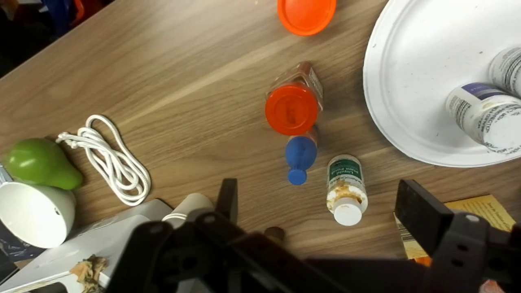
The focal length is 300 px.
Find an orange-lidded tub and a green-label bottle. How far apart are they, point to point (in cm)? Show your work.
Orange-lidded tub: at (307, 14), depth ≈ 26.5 cm
Green-label bottle: at (346, 183), depth ≈ 30.7 cm
Gap across the image ≈ 16.2 cm
Depth gap = 30.7 - 26.5 = 4.2 cm
Straight-line distance = √(gap across the image² + depth gap²) = √(16.2² + 4.2²) = 16.7 cm
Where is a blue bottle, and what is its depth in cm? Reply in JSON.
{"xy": [301, 152], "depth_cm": 29.4}
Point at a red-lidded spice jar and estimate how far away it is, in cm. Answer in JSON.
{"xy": [291, 109], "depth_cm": 24.7}
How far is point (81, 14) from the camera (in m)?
1.167
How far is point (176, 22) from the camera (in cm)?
34.4
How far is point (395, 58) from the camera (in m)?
0.310
